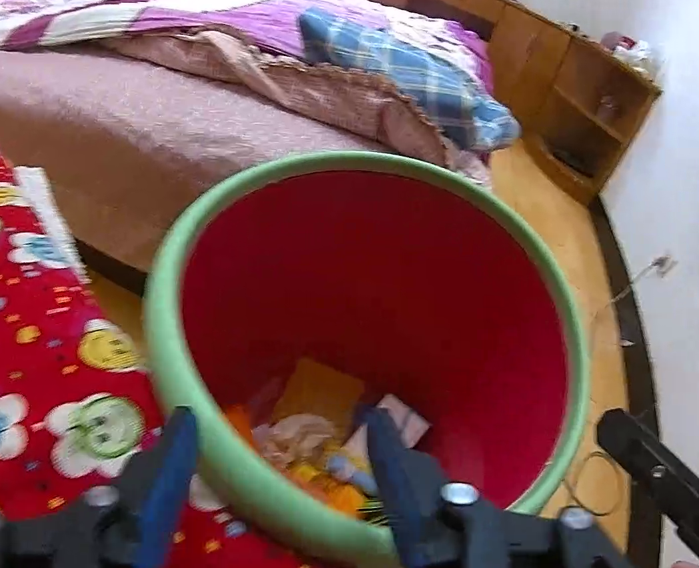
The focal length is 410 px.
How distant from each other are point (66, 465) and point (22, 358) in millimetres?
56

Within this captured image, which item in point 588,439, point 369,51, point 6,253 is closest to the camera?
point 6,253

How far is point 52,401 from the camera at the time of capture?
12.6 centimetres

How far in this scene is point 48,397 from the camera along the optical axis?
0.415ft

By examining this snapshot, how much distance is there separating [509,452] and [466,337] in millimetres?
108

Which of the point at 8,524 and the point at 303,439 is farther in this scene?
the point at 303,439

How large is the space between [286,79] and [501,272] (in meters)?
0.445

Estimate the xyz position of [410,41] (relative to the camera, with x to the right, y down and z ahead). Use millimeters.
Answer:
(204, -717, 1060)

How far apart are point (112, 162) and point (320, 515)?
1.960 feet

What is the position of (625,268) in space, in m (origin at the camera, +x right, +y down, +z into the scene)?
(1.131, -0.083, 1.393)

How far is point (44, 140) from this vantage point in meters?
0.535

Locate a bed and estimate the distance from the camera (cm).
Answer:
(157, 91), 56.2 cm

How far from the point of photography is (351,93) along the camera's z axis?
1.703 ft

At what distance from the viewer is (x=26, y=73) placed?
1.846ft

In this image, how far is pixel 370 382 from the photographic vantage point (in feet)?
1.377

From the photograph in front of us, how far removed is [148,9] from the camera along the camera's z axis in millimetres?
630

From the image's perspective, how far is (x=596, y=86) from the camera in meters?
1.802

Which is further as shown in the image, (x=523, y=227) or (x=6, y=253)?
(x=523, y=227)
